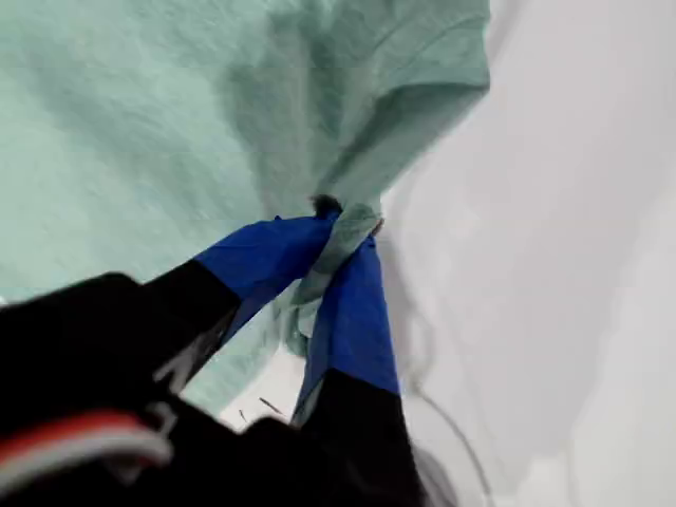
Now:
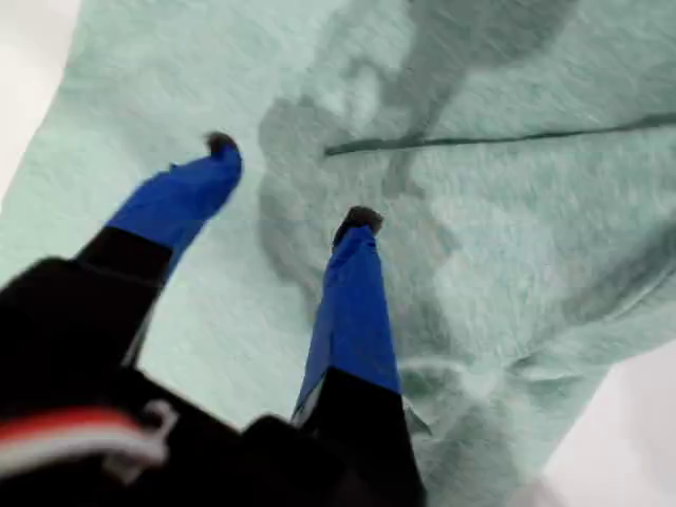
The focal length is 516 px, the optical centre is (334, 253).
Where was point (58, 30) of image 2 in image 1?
out of view
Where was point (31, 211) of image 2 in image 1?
out of view
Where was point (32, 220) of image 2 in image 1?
out of view
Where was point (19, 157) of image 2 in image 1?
out of view
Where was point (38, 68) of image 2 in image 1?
out of view
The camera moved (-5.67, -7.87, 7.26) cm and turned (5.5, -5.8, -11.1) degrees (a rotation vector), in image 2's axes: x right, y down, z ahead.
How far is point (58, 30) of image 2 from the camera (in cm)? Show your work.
Same point in image 1: out of view, so can't triangulate
Depth: about 25.9 cm
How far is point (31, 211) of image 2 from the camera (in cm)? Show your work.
Same point in image 1: out of view, so can't triangulate
Depth: about 29.6 cm
